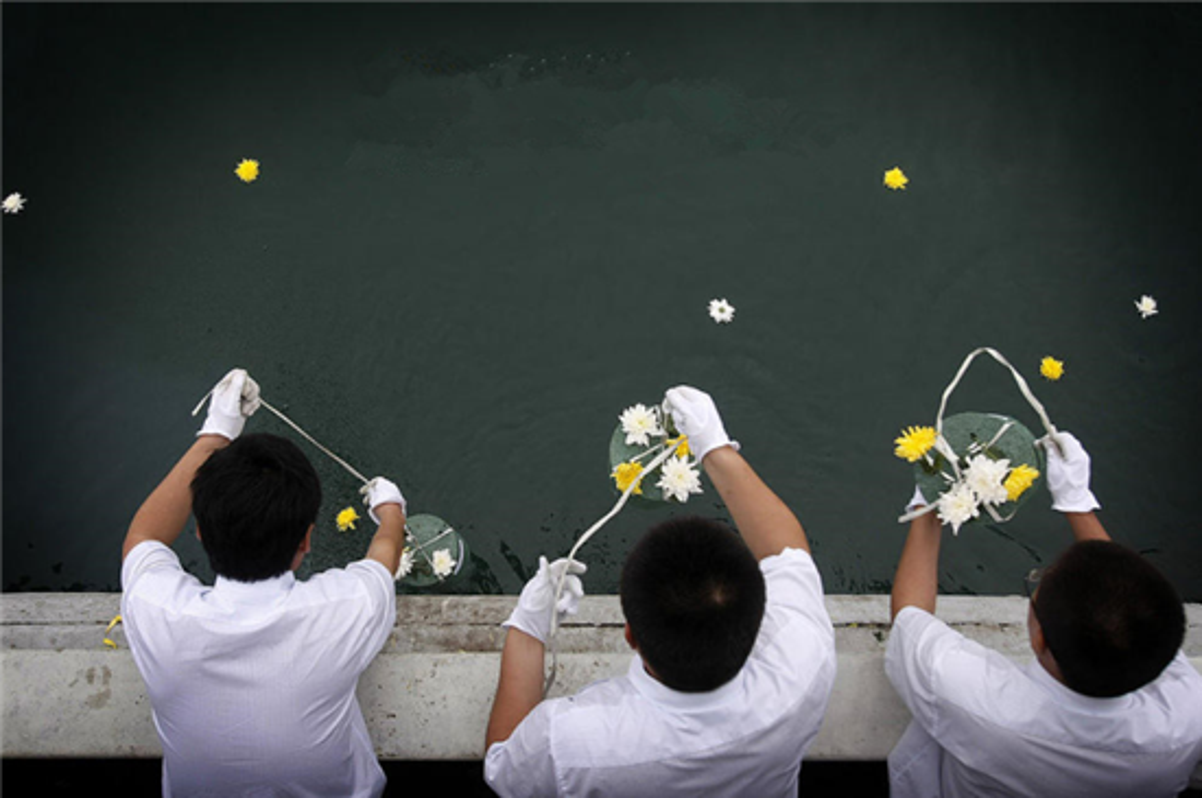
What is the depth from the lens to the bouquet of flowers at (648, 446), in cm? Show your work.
Opposite edges: (659, 404), (659, 501)
Actual size across the view ~ 28.2 cm
Apparent size = 501 - 404 = 97 px
Focal length ~ 780 px
Depth = focal length * actual size / apparent size = 780 * 28.2 / 97 = 226.8 cm
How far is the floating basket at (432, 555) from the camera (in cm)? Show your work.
Opposite edges: (429, 513), (429, 586)
Actual size across the view ~ 25.0 cm
Apparent size = 586 - 513 = 73 px
Depth = focal length * actual size / apparent size = 780 * 25.0 / 73 = 267.1 cm
